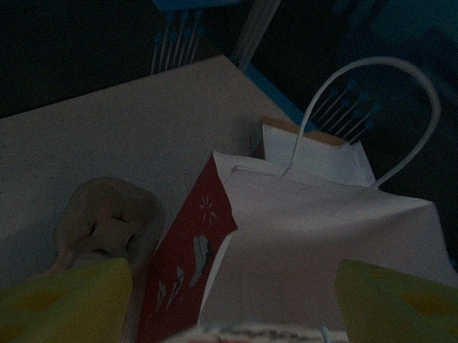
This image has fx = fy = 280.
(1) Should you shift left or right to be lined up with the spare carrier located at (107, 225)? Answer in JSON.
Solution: {"estimate": "left"}
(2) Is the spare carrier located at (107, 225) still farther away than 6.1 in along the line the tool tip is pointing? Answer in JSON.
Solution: {"estimate": true}
